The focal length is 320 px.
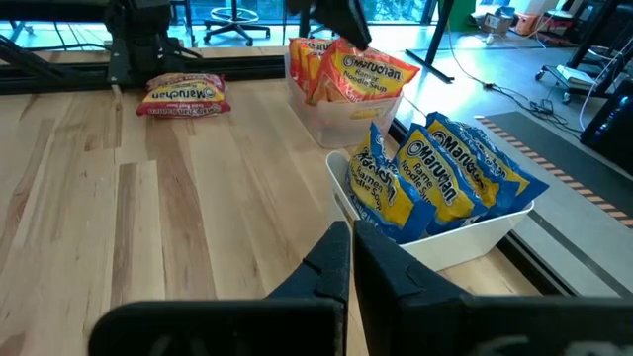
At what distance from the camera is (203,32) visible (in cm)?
306.9

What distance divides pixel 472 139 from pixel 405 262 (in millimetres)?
306

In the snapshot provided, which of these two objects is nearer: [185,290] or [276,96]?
[185,290]

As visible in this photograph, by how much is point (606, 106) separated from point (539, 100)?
25.55 inches

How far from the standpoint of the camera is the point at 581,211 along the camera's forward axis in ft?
5.791

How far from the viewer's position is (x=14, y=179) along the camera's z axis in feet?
1.227

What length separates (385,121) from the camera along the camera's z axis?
1.634 ft

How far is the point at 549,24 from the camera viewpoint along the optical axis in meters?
4.418

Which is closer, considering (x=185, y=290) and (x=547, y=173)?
(x=185, y=290)

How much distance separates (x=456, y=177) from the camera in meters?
0.301

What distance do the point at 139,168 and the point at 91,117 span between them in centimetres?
16.1

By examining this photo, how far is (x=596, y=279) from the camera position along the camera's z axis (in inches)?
56.25

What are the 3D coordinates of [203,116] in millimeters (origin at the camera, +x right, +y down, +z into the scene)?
(-195, -102, 524)

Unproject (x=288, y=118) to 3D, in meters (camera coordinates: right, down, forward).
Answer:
(-0.059, -0.103, 0.553)

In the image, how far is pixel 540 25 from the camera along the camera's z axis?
4420 mm

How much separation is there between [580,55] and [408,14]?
6.193 ft

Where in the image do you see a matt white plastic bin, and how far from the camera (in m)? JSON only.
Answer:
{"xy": [465, 237], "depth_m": 0.306}
